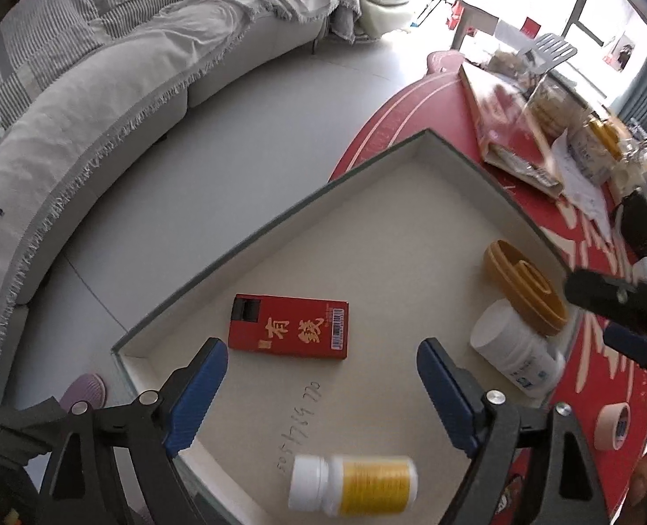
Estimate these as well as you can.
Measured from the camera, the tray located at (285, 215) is 6.3 inches away.
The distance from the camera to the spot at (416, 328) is 6.4 inches.
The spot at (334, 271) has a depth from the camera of 7.0 inches.
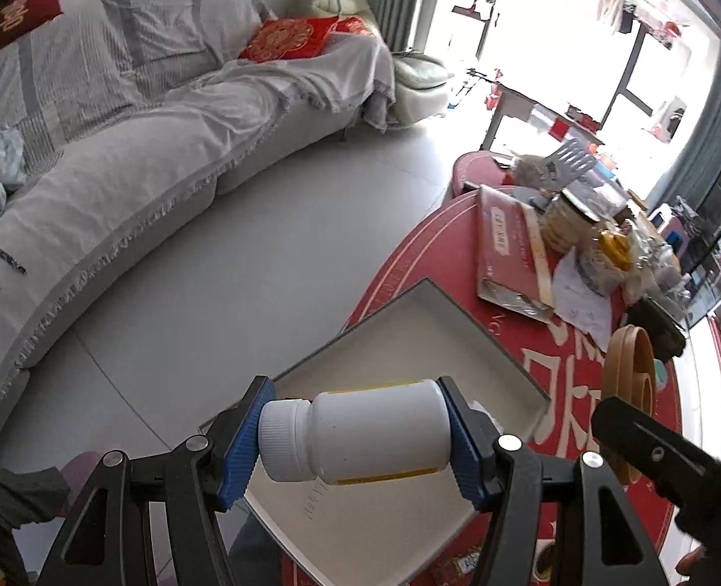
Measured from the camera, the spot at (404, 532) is 8.2 inches away.
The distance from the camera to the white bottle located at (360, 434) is 3.4 inches.
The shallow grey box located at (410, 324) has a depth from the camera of 13.6 inches.
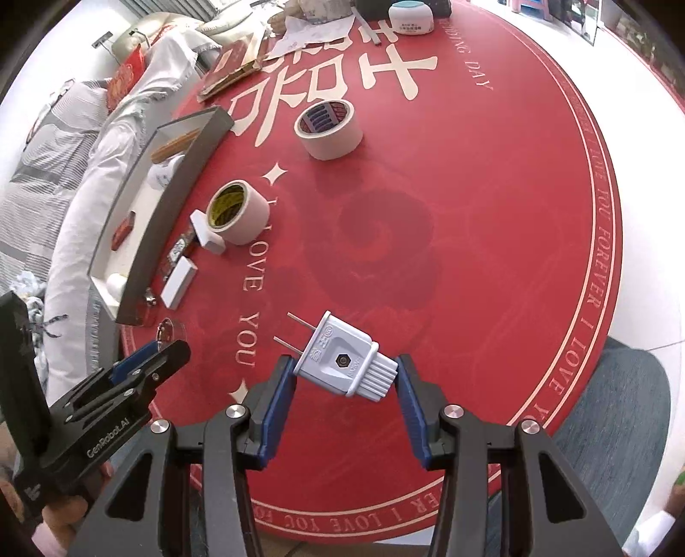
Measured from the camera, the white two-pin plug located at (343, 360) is 4.4 inches away.
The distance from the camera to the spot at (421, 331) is 6.1 inches.
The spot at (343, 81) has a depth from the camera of 9.1 inches.
